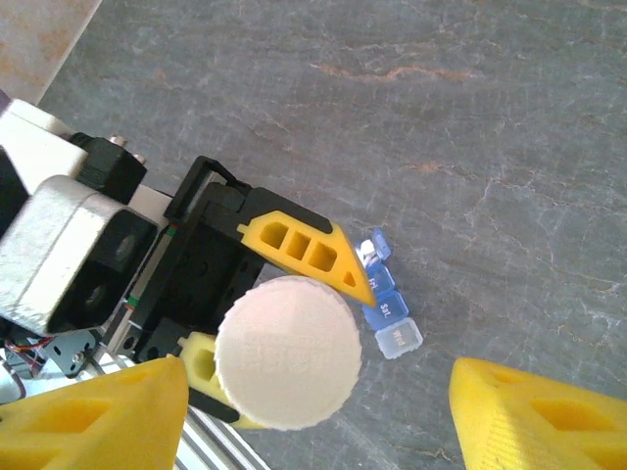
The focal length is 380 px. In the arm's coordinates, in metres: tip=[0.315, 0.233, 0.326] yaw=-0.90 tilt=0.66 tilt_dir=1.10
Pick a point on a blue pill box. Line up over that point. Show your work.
Blue pill box: at (390, 308)
Where the gripper would land: (329, 368)
Offset right in the picture ≈ -0.020 m (measured parallel to the ground, though from here the point appears right of the landing spot)
Offset up in the picture ≈ 0.001 m
Picture right, in the arm's axes = (cos(yaw), sin(yaw)) = (cos(-0.90), sin(-0.90)) = (0.622, -0.783)
Picture up, in the arm's axes = (-sin(yaw), cos(yaw)) = (0.783, 0.622)
Move = offset right × picture right + offset up × picture up = -0.020 × (0.622, -0.783) + 0.001 × (0.783, 0.622) = (-0.012, 0.016) m
New position = tip + move = (0.315, 0.233) + (-0.012, 0.016) = (0.303, 0.249) m
Length of the move = √((-0.012)² + 0.016²) = 0.02000 m
Lined up to begin with (within 0.02 m)? 0.02000 ≥ 0.02, so no
